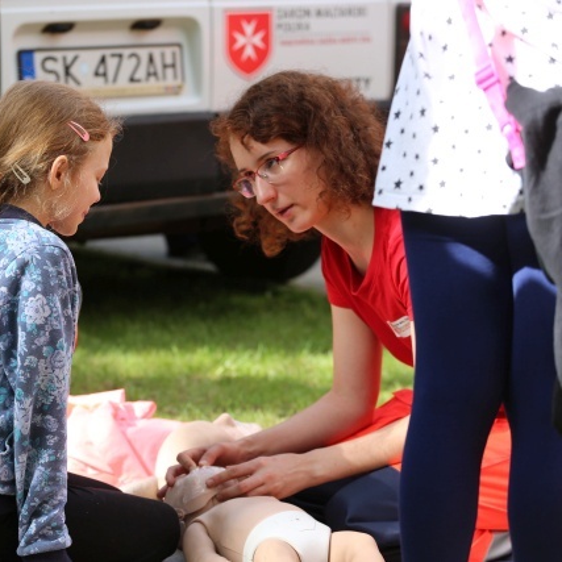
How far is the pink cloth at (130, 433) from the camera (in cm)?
671.0
